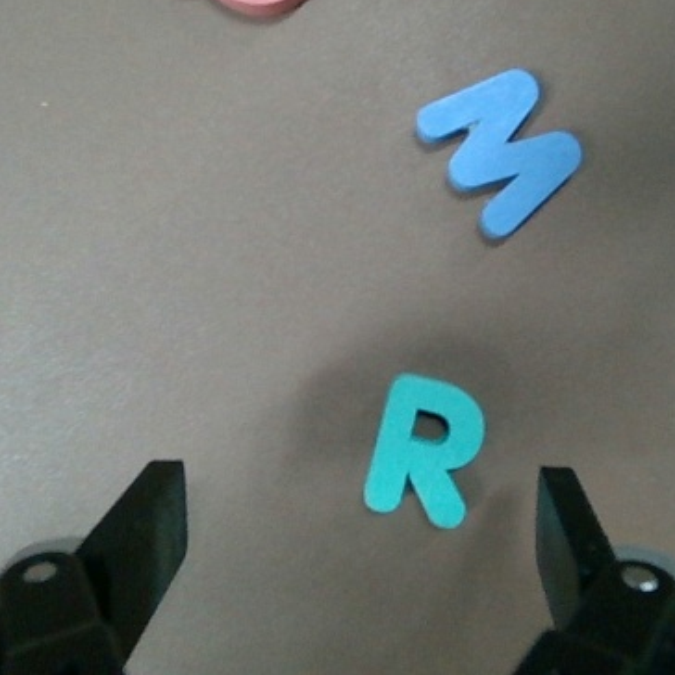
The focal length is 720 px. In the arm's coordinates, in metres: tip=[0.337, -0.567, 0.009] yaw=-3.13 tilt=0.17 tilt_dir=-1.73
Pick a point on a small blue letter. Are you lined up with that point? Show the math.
Small blue letter: at (414, 458)
Spot straight below the gripper: (363, 497)
Offset right in the image ≈ 0.013 m
Offset up in the image ≈ 0.010 m
Image right, in the arm's axes = (cos(yaw), sin(yaw)) = (cos(-3.13), sin(-3.13)) = (-1.000, -0.012)
Image up, in the arm's axes = (-sin(yaw), cos(yaw)) = (0.012, -1.000)
Move = offset right × image right + offset up × image up = 0.013 × (-1.000, -0.012) + 0.010 × (0.012, -1.000) = (-0.013, -0.010) m
Target = tip + move = (0.337, -0.567) + (-0.013, -0.010) = (0.324, -0.577) m
Distance to move = √((-0.013)² + (-0.010)²) = 0.016 m
Lined up (within 0.02 m)? 0.016 < 0.02, so yes
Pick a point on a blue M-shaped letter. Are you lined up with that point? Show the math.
Blue M-shaped letter: at (488, 110)
Spot straight below the gripper: (363, 497)
Offset right in the image ≈ 0.033 m
Offset up in the image ≈ 0.096 m
Image right, in the arm's axes = (cos(yaw), sin(yaw)) = (cos(-3.13), sin(-3.13)) = (-1.000, -0.012)
Image up, in the arm's axes = (-sin(yaw), cos(yaw)) = (0.012, -1.000)
Move = offset right × image right + offset up × image up = 0.033 × (-1.000, -0.012) + 0.096 × (0.012, -1.000) = (-0.032, -0.096) m
Target = tip + move = (0.337, -0.567) + (-0.032, -0.096) = (0.305, -0.663) m
Distance to move = √((-0.032)² + (-0.096)²) = 0.101 m
Lined up (within 0.02 m)? 0.101 ≥ 0.02, so no
